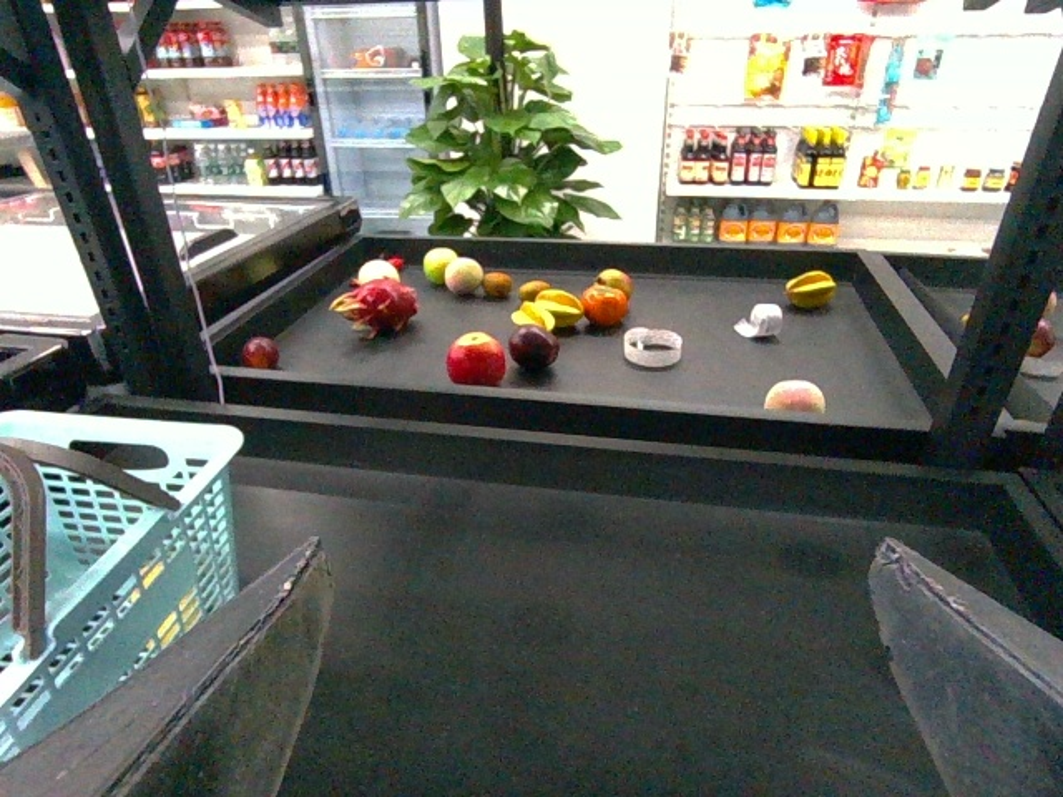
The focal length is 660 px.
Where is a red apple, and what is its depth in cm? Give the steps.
Pixel: (474, 356)
Edges: (447, 359), (505, 359)
Span in the image = 505 − 447 = 58 px
Real span ≈ 8.9 cm
Depth = focal length × real span / span in the image = 660 × 8.9 / 58 = 101.3 cm
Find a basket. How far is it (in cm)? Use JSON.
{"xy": [160, 568], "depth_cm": 52.5}
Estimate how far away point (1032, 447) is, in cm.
81.5
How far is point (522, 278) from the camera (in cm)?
146.2
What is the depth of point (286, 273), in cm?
141.5
